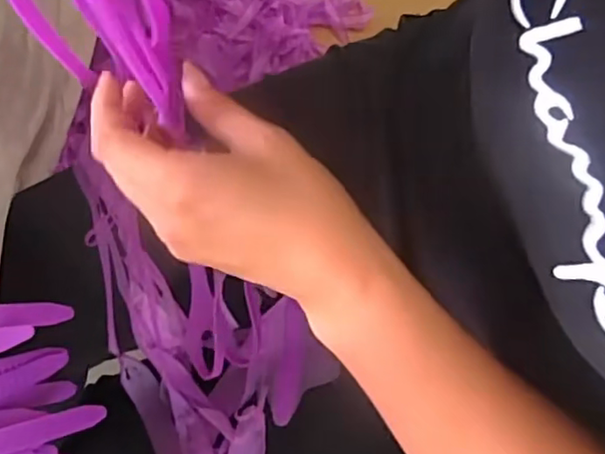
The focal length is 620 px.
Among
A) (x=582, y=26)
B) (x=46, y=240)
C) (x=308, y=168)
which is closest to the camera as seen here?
(x=582, y=26)

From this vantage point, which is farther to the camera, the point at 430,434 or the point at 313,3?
the point at 313,3

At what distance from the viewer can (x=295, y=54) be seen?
78.6cm

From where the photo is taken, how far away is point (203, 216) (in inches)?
9.98

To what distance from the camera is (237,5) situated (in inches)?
30.74

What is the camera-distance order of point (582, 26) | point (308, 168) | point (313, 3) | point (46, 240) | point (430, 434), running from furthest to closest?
point (313, 3) > point (46, 240) > point (430, 434) > point (308, 168) > point (582, 26)

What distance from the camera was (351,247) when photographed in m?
0.269

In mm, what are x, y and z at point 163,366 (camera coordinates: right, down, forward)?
(-113, 113, 498)

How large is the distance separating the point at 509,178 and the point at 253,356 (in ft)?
0.841

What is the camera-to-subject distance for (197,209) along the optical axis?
0.826ft

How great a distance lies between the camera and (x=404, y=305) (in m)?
0.276

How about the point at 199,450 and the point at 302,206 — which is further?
the point at 199,450

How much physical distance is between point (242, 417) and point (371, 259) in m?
0.255

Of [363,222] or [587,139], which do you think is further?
[363,222]

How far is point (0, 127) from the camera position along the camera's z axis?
31.1cm

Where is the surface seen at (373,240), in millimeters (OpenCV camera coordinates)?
(30, 5, 278)

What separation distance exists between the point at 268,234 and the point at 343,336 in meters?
0.062

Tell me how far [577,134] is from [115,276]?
29.7 centimetres

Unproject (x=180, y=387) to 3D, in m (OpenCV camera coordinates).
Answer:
(-0.100, 0.130, 0.501)

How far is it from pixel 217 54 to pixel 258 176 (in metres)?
0.548

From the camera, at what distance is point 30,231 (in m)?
0.470

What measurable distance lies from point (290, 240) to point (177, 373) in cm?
28.2

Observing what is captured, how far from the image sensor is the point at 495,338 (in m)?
0.419
